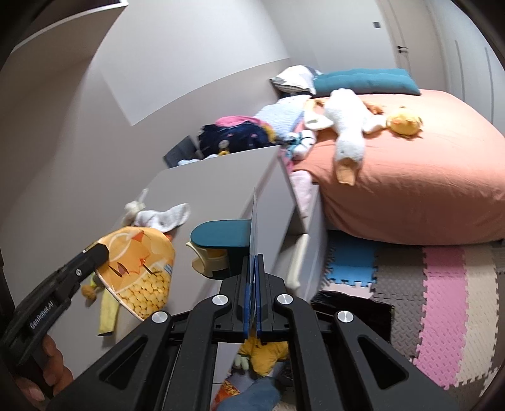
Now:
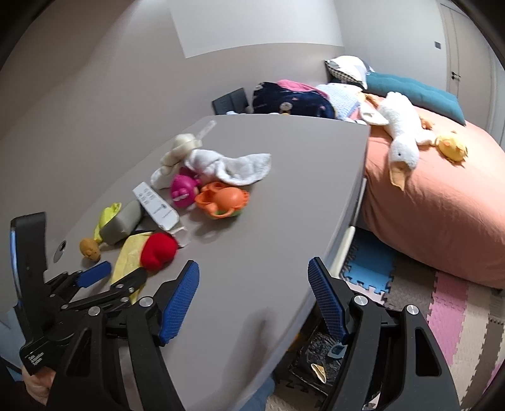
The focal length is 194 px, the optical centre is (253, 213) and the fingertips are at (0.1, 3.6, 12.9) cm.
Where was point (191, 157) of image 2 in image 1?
[137, 218]
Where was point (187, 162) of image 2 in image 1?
[136, 222]
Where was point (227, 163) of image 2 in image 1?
[159, 217]
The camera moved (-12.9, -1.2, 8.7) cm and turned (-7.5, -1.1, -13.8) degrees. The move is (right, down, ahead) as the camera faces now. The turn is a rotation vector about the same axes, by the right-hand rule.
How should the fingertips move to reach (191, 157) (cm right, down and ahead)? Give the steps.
Match in image 1: (137, 218)
Lens distortion: too large to triangulate
Depth by eye ≈ 25.1 cm
Right of the camera ≈ -8.6 cm
Down from the camera ≈ -7.7 cm
From the fingertips = (right, down, depth) - fingertips = (-8.6, -7.7, 25.1) - (0.1, 3.6, 12.9) = (-8.7, -11.3, 12.2) cm
Would closing now pinch that exact spot? no
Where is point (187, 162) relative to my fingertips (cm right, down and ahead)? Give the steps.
Match in image 1: (136, 222)
Lens distortion: too large to triangulate
Depth by eye ≈ 25.2 cm
Right of the camera ≈ -9.1 cm
Down from the camera ≈ -7.0 cm
From the fingertips = (right, down, depth) - fingertips = (-9.1, -7.0, 25.2) - (0.1, 3.6, 12.9) = (-9.2, -10.6, 12.3) cm
Would closing now pinch that exact spot? no
